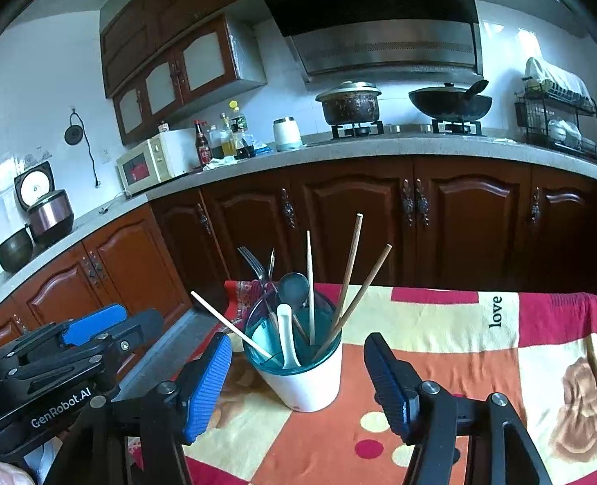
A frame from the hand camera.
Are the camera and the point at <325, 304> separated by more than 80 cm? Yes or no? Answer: no
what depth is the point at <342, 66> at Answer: approx. 99.8 cm
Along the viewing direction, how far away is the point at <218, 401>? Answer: approx. 32.3 cm
